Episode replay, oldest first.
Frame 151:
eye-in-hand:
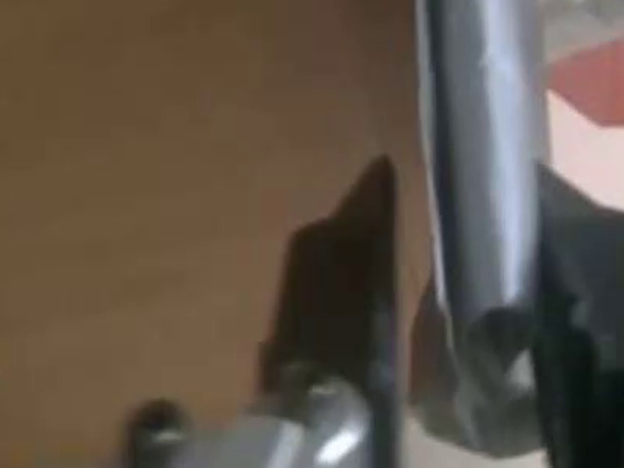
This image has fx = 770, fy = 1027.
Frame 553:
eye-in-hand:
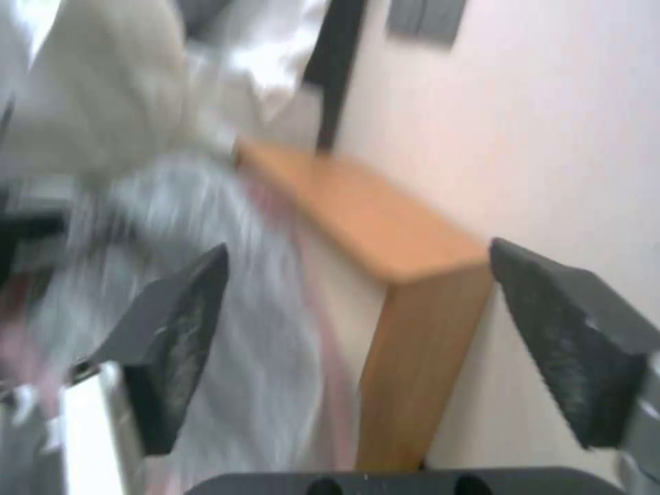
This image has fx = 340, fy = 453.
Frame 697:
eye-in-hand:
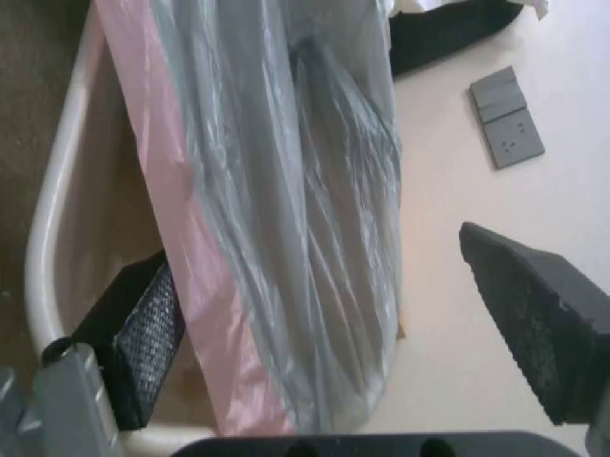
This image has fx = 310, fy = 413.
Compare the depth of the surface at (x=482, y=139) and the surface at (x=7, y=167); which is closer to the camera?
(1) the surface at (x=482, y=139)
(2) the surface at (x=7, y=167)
(2) the surface at (x=7, y=167)
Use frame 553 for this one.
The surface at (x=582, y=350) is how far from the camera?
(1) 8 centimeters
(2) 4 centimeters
(1) 8 centimeters
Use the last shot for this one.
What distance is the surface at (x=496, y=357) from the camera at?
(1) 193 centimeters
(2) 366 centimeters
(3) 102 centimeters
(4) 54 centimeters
(4) 54 centimeters
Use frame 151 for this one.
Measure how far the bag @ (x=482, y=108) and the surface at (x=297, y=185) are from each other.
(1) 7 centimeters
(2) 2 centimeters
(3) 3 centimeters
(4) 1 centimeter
(1) 7 centimeters
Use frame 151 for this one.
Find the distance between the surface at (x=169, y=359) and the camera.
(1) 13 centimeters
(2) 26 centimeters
(2) 26 centimeters
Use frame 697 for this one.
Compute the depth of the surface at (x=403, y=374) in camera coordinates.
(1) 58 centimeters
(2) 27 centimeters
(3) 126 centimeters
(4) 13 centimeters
(1) 58 centimeters
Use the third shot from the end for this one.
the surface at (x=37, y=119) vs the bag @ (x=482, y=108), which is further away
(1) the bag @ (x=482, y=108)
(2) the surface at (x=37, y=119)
(2) the surface at (x=37, y=119)
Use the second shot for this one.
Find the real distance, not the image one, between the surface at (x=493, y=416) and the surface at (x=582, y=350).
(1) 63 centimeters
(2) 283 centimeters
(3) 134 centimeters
(1) 63 centimeters
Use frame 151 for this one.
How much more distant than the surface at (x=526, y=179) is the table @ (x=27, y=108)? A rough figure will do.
3 centimeters
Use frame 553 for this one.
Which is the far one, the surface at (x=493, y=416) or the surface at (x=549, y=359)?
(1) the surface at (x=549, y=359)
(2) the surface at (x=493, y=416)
(2) the surface at (x=493, y=416)
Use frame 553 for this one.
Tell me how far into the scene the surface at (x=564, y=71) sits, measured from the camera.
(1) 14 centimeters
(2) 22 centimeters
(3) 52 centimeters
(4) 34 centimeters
(3) 52 centimeters
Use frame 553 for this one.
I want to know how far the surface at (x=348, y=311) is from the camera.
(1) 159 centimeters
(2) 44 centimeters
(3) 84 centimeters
(2) 44 centimeters
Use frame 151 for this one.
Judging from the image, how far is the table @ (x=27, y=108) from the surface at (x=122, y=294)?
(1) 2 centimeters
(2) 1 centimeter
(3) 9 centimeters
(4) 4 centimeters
(3) 9 centimeters
